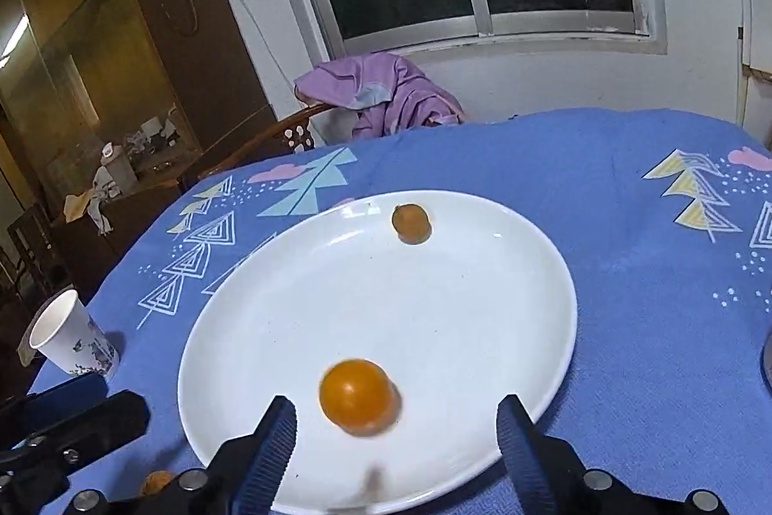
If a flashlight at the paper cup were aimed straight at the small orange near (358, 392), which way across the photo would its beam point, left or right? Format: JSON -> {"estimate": "right"}
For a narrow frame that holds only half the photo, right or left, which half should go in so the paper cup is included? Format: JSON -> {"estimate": "left"}
